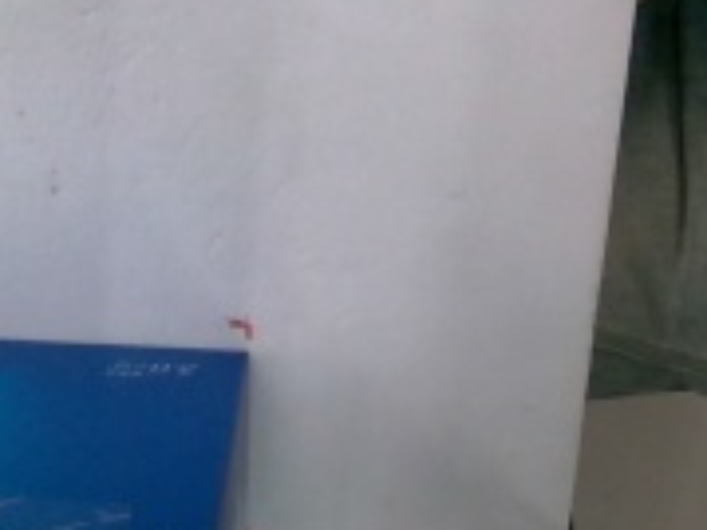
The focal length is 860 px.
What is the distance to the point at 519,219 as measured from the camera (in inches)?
13.63

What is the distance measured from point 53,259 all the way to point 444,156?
0.522ft

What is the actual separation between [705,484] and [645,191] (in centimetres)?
92.5

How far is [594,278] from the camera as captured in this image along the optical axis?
35.3 centimetres

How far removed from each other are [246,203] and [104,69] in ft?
0.24

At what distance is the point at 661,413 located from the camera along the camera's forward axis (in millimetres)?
1194

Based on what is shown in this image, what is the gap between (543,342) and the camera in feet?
1.17

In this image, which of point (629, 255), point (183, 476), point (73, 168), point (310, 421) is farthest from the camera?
point (629, 255)

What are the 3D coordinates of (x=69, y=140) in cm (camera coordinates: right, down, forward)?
(-11.0, -4.8, 32.7)

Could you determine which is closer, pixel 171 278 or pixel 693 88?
pixel 171 278

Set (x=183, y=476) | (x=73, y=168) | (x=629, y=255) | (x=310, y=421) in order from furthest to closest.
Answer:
(x=629, y=255) → (x=310, y=421) → (x=73, y=168) → (x=183, y=476)

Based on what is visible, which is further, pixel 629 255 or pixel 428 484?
pixel 629 255

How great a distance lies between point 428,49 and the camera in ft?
1.09

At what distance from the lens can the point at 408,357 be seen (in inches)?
13.92

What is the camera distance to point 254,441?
0.35 m

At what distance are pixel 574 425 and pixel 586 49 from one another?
151 mm

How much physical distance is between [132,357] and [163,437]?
3.04 inches

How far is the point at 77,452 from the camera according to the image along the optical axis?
0.24 meters

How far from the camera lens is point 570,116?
13.38 inches

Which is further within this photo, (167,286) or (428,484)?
(428,484)

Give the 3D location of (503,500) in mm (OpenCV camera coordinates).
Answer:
(64, 102, 368)

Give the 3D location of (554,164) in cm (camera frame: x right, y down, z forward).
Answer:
(7.7, -3.8, 34.3)
